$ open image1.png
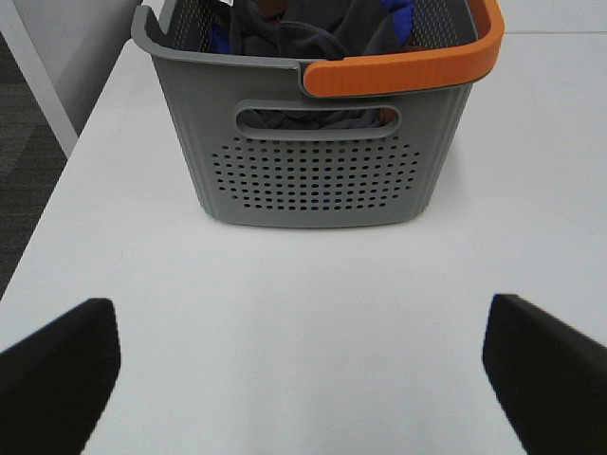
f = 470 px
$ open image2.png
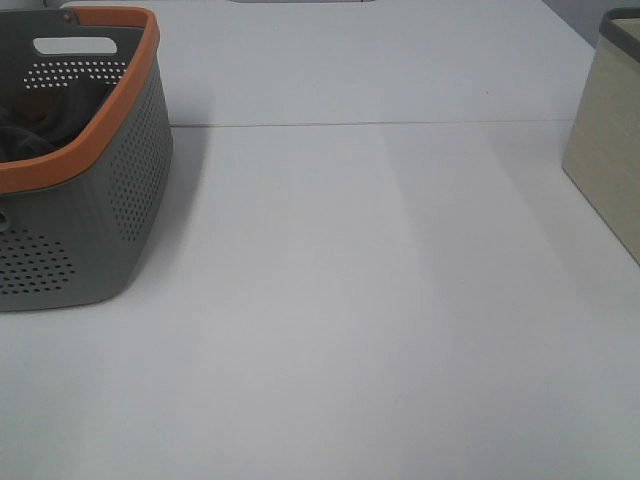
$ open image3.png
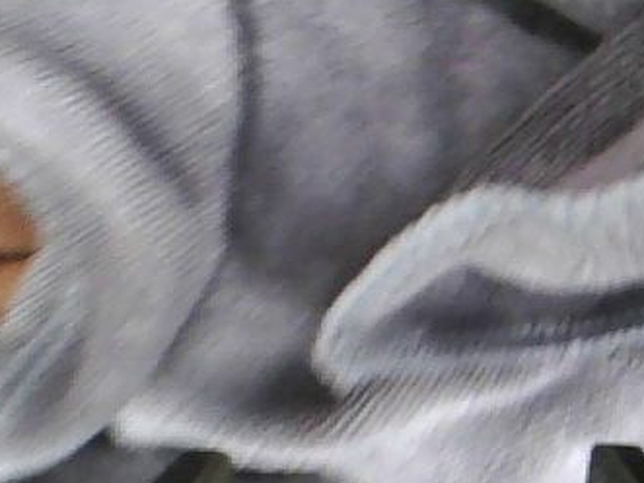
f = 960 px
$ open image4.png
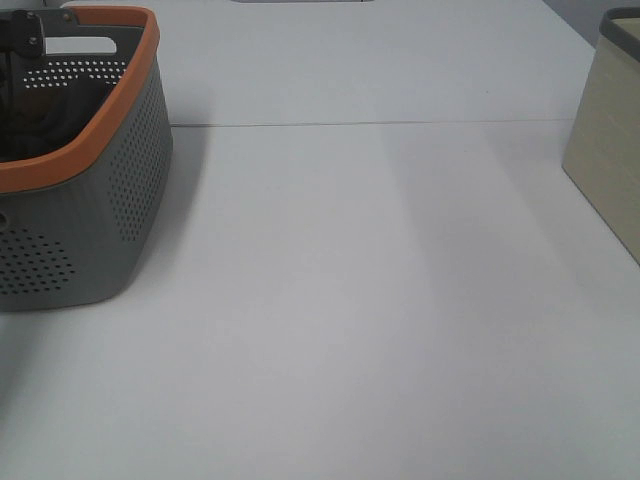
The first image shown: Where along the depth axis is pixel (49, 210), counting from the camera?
0.478 meters, roughly.
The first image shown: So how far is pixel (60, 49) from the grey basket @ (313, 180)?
0.376 meters or so.
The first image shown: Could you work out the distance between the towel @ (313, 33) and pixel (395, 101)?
Somewhere around 0.176 meters.
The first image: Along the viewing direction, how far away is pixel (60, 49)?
Around 0.559 meters.
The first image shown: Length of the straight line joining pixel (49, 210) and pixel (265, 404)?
Somewhere around 0.298 meters.
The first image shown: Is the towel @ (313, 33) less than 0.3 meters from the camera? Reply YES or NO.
NO
